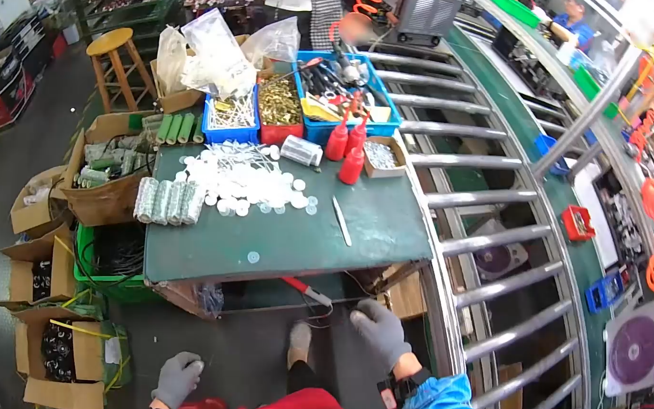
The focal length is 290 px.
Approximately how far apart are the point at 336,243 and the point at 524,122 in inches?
53.74

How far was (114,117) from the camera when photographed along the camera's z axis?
0.90 m

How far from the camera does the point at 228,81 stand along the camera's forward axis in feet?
2.45

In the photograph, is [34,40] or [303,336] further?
[34,40]

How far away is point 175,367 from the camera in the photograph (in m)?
0.42

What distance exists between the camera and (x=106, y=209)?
33.97 inches

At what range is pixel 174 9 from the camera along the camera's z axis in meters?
1.59

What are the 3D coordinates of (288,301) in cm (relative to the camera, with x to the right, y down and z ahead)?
(-13.4, 35.0, 101.6)

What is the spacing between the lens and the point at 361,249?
0.67m

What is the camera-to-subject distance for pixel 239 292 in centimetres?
94.8

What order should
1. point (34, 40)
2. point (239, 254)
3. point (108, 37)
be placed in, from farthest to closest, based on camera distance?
point (34, 40) → point (108, 37) → point (239, 254)

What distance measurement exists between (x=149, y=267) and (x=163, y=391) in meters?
0.28

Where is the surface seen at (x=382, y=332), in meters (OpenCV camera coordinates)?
(0.096, 0.208, 0.445)

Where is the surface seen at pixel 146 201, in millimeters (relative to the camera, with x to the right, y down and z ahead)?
(-405, -12, 574)

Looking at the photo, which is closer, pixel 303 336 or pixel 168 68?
pixel 168 68

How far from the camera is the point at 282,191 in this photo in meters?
0.71

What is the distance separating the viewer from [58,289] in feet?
2.61

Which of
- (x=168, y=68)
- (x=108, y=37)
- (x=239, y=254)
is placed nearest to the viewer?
(x=239, y=254)

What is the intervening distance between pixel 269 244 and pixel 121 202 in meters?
0.67

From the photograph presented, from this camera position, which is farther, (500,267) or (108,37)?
(500,267)

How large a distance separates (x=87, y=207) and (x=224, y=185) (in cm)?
63.7

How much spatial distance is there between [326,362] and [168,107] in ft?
4.24

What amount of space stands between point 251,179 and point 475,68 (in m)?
1.56
